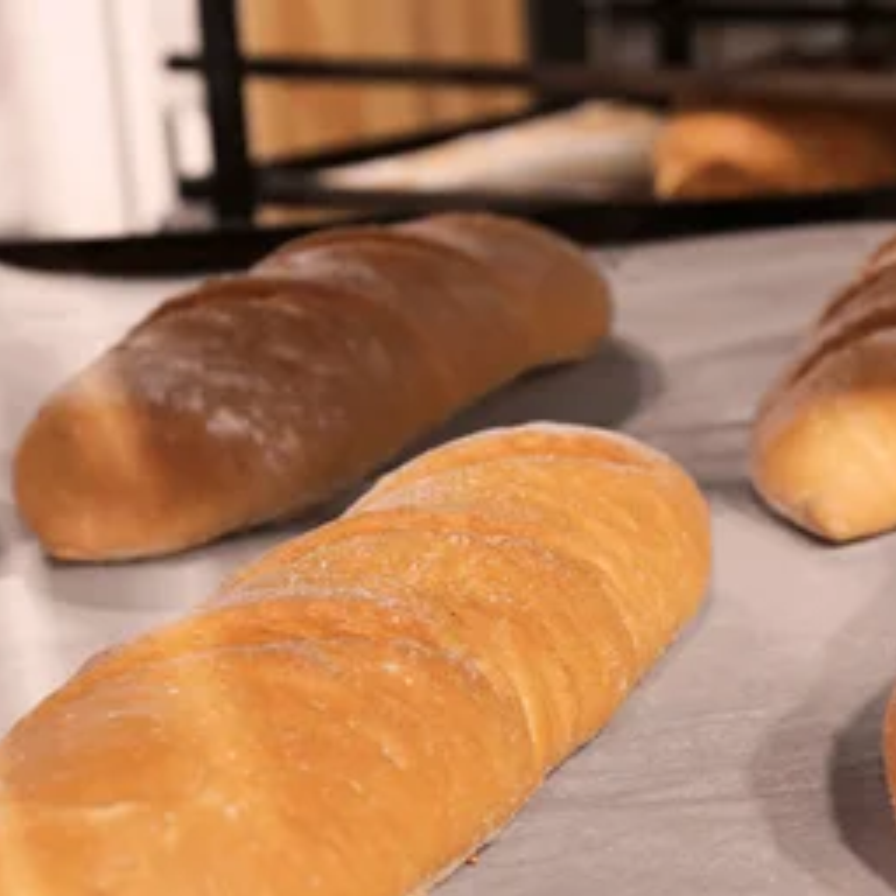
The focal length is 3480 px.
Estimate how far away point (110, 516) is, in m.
1.219
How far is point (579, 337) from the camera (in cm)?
147.3
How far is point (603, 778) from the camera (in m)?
1.071
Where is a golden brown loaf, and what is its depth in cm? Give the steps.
Position in the image: (295, 376)
Endpoints: (15, 502), (582, 257)
Size in pixels = √((582 - 15)² + (502 - 257)²) = 618 px
True size ≈ 23.0 cm
Depth = focal length · true size / size in pixels = 3480 · 23.0 / 618 = 129.5 cm
